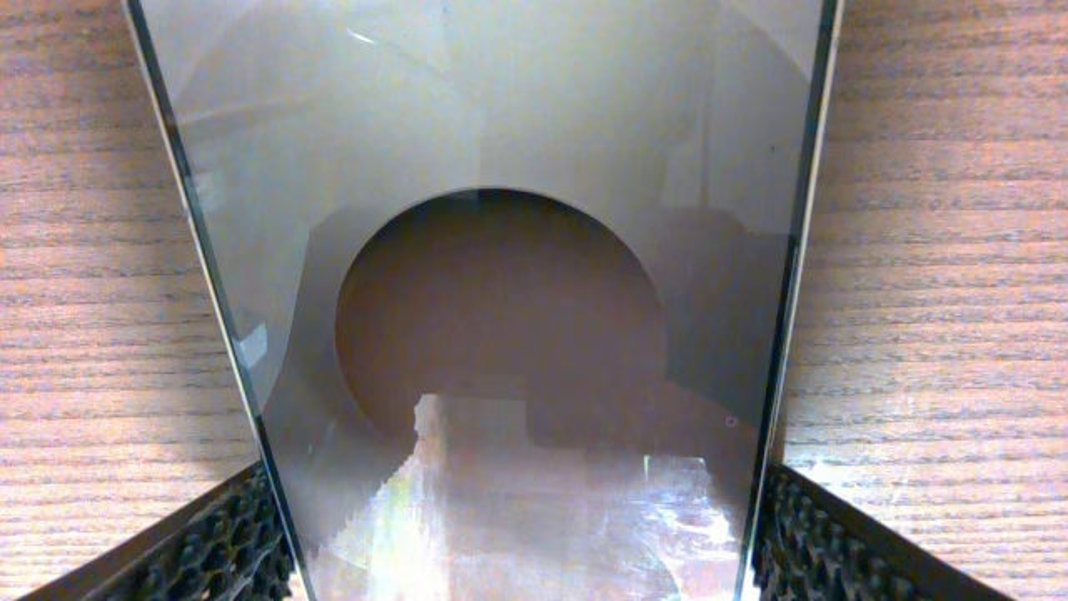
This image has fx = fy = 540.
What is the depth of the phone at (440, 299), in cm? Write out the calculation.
True size ~ 7.8 cm
Edge pixels: (214, 299), (791, 299)
Size in the image = 791 - 214 = 577 px
Depth = focal length * true size / size in the image = 540 * 7.8 / 577 = 7.3 cm
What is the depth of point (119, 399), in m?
0.090
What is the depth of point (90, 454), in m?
0.095
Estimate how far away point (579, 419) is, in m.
0.080
